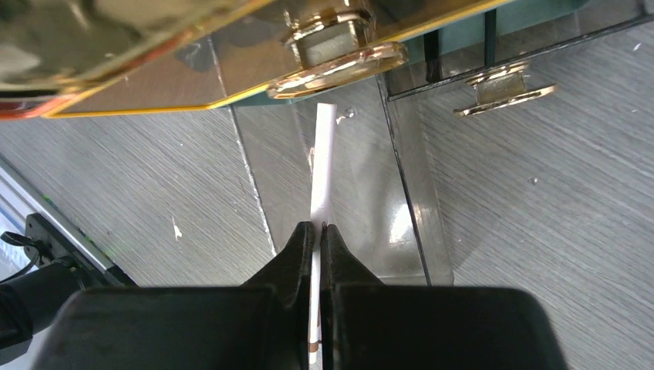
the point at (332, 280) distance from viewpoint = 8.2cm.
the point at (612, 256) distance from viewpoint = 17.0cm.
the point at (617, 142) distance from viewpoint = 15.8cm.
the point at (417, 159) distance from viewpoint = 19.9cm.
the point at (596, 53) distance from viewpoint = 15.3cm.
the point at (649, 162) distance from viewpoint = 15.5cm.
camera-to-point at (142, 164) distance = 30.4cm.
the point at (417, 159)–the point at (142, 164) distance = 24.5cm.
